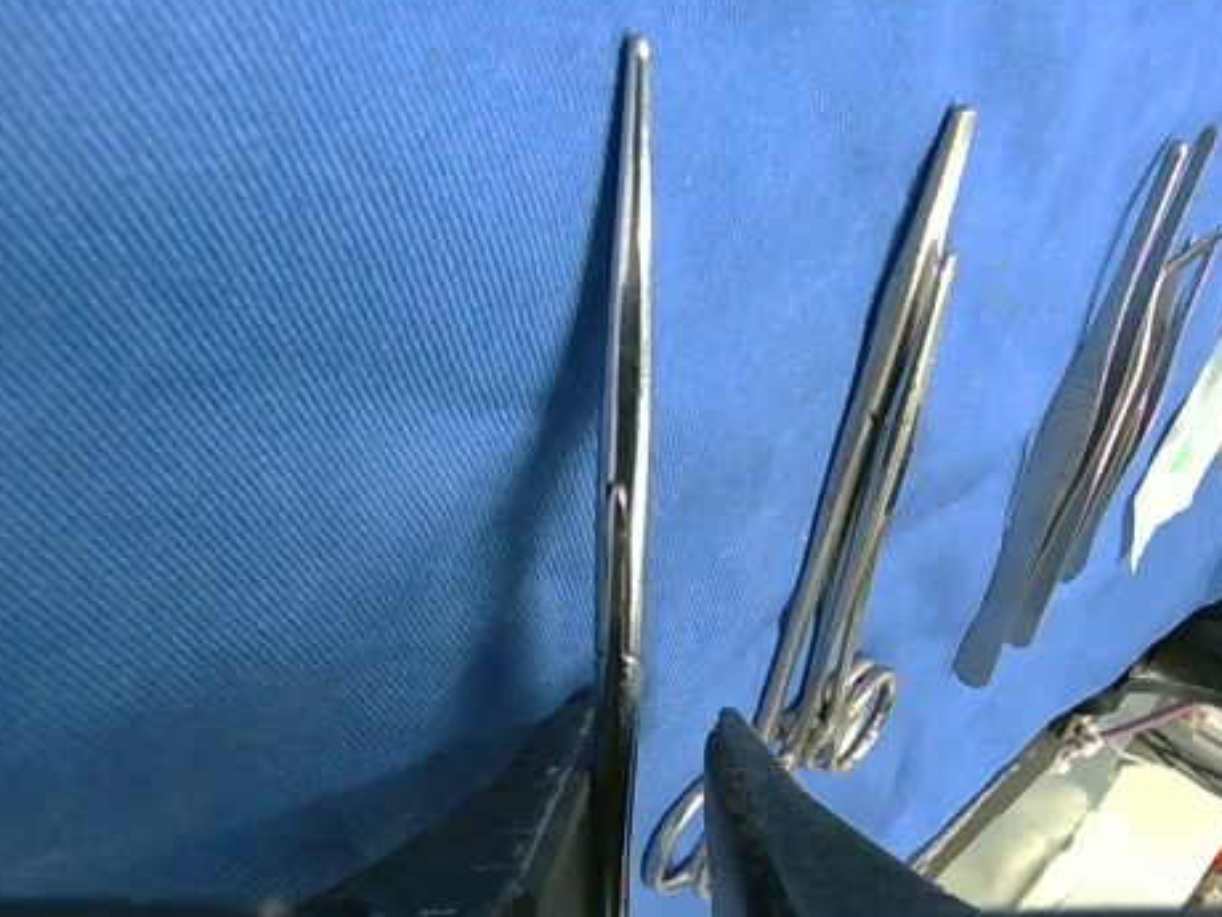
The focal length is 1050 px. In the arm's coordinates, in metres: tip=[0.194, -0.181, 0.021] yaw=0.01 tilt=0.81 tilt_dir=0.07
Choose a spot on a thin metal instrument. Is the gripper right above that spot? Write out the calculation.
Thin metal instrument: at (625, 434)
Where the gripper would land: (631, 703)
Gap right in the image ≈ -0.002 m
Gap up in the image ≈ 0.053 m
Image right, in the arm's axes = (cos(yaw), sin(yaw)) = (cos(0.01), sin(0.01)) = (1.000, 0.010)
Image up, in the arm's axes = (-sin(yaw), cos(yaw)) = (-0.010, 1.000)
Move = gap right × image right + gap up × image up = -0.002 × (1.000, 0.010) + 0.053 × (-0.010, 1.000) = (-0.003, 0.053) m
Target = tip + move = (0.194, -0.181) + (-0.003, 0.053) = (0.191, -0.128) m
Length of the move = √((-0.003)² + 0.053²) = 0.053 m
Lined up (within 0.02 m)? 0.053 ≥ 0.02, so no
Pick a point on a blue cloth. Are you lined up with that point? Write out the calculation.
Blue cloth: at (219, 235)
Where the gripper would land: (631, 703)
Gap right in the image ≈ -0.035 m
Gap up in the image ≈ 0.087 m
Image right, in the arm's axes = (cos(yaw), sin(yaw)) = (cos(0.01), sin(0.01)) = (1.000, 0.010)
Image up, in the arm's axes = (-sin(yaw), cos(yaw)) = (-0.010, 1.000)
Move = gap right × image right + gap up × image up = -0.035 × (1.000, 0.010) + 0.087 × (-0.010, 1.000) = (-0.036, 0.087) m
Target = tip + move = (0.194, -0.181) + (-0.036, 0.087) = (0.158, -0.094) m
Length of the move = √((-0.036)² + 0.087²) = 0.094 m
Lined up (within 0.02 m)? 0.094 ≥ 0.02, so no
